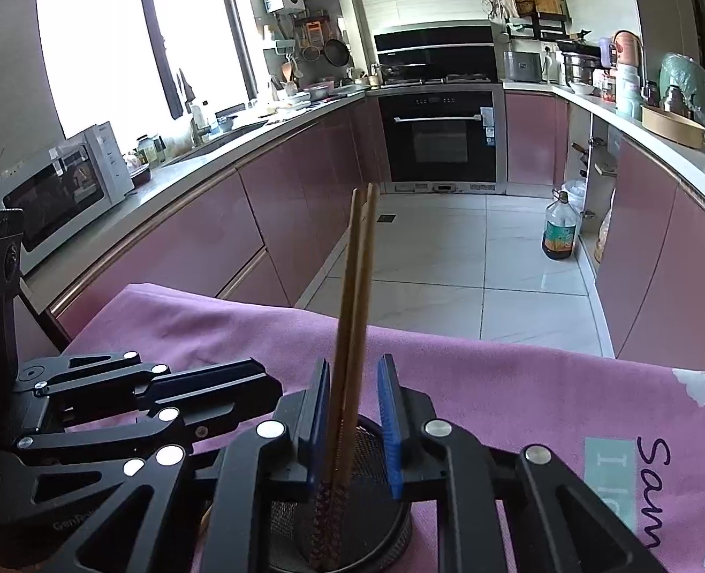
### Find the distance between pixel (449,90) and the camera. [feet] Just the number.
5.5

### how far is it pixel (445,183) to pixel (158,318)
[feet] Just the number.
6.8

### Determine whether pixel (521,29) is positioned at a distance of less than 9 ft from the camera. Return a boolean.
True

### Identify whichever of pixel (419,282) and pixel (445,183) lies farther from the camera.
pixel (445,183)

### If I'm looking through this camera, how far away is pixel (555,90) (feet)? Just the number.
4.5

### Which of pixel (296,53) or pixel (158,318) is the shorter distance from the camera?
pixel (158,318)

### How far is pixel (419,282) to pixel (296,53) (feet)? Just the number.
6.0

